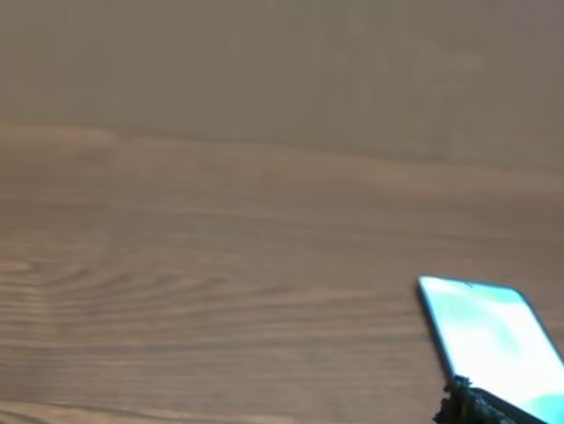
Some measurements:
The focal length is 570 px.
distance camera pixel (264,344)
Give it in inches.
14.1 inches
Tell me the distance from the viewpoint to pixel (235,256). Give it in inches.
17.1 inches
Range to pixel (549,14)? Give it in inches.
24.5 inches
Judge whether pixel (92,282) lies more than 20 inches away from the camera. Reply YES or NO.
NO
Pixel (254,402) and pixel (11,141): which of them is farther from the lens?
pixel (11,141)
